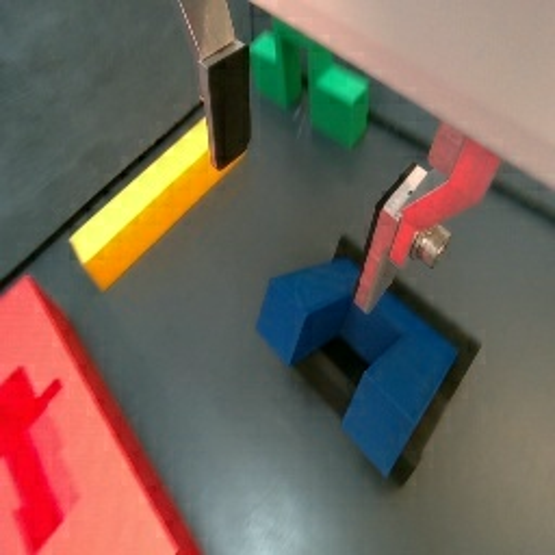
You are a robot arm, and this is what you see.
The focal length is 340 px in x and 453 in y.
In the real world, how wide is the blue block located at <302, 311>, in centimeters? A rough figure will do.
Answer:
5 centimeters
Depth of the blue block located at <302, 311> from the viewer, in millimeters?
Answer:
197 millimeters
